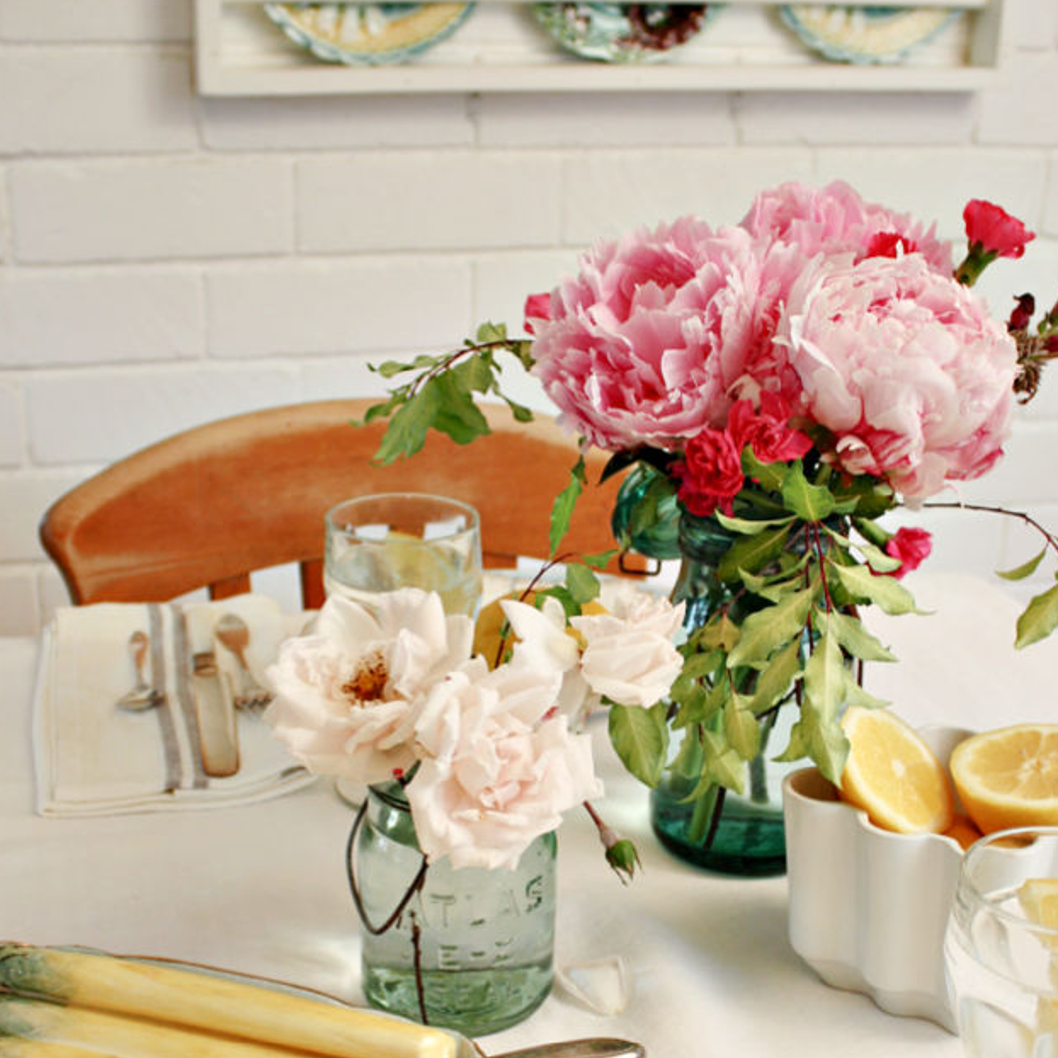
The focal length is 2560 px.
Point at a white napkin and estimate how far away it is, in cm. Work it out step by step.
Pixel: (155, 737)
Endpoints: (34, 740), (301, 630)
Size in the image = sqrt((301 - 34)^2 + (740 - 630)^2) = 289 px
Real size ≈ 14.8 cm
Distance from the camera = focal length * real size / size in the image = 2560 * 14.8 / 289 = 131.1 cm
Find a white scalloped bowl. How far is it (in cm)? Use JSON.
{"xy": [888, 888], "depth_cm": 104.6}
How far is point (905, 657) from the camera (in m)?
1.438
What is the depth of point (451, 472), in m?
1.656
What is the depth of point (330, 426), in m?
1.632
